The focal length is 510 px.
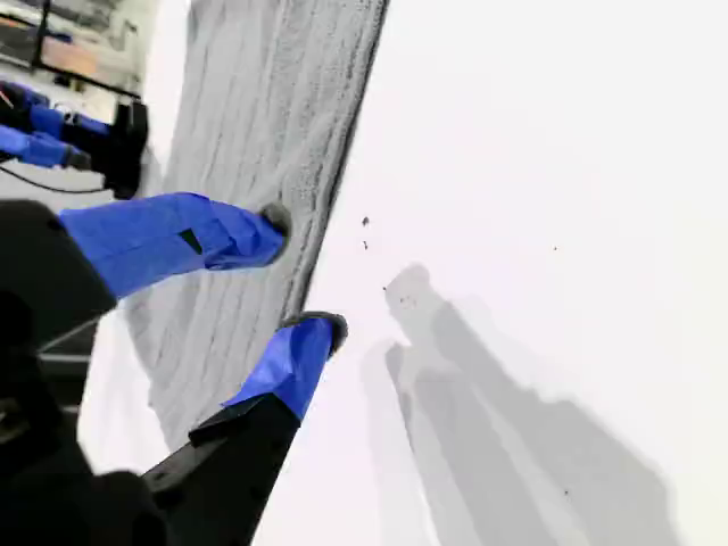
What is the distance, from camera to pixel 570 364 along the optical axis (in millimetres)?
109

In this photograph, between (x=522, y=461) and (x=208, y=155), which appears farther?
(x=208, y=155)

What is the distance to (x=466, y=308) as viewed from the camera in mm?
136

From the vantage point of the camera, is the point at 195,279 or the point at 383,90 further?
the point at 195,279

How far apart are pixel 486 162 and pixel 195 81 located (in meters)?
0.346

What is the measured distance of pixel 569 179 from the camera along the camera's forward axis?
0.116 meters

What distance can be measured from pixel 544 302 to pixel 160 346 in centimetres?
33.4

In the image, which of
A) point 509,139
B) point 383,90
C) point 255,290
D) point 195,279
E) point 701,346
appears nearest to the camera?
point 701,346

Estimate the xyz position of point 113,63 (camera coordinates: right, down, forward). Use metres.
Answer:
(-0.428, -0.352, 0.867)

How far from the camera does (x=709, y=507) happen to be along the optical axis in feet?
0.279

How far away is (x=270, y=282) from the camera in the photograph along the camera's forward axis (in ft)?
0.770

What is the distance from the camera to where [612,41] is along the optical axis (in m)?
0.111

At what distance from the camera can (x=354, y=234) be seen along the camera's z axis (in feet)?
0.607

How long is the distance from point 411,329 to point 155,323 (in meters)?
0.316

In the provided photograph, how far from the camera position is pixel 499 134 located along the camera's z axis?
0.440ft

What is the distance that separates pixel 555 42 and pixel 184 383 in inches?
11.18

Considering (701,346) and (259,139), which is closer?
(701,346)

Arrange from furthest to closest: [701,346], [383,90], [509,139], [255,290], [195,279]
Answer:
1. [195,279]
2. [255,290]
3. [383,90]
4. [509,139]
5. [701,346]

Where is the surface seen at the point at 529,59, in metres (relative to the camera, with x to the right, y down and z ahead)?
(0.040, -0.053, 0.129)

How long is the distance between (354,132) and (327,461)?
120 millimetres

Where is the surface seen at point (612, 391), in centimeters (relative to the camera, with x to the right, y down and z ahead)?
(4.8, 2.3, 10.1)

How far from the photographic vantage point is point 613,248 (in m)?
0.105
